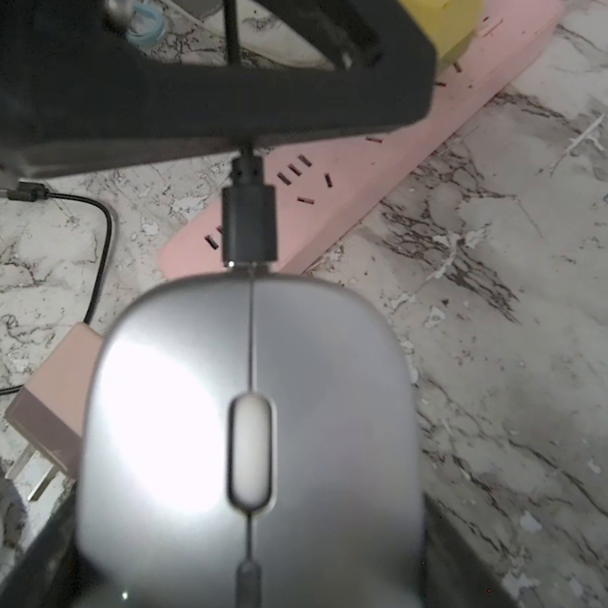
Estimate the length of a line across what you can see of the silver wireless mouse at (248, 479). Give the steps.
Real size ~ 5.2 cm
Edges: (81, 479), (419, 479)
Size in pixels = 419 - 81 = 338 px
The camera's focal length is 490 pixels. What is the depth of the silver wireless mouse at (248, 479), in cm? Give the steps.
Depth = focal length * real size / size in pixels = 490 * 5.2 / 338 = 7.5 cm
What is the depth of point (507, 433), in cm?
18.9
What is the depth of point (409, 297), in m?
0.22
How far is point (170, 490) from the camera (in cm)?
7.4
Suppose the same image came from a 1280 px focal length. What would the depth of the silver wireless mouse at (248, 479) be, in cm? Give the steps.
Depth = focal length * real size / size in pixels = 1280 * 5.2 / 338 = 19.7 cm
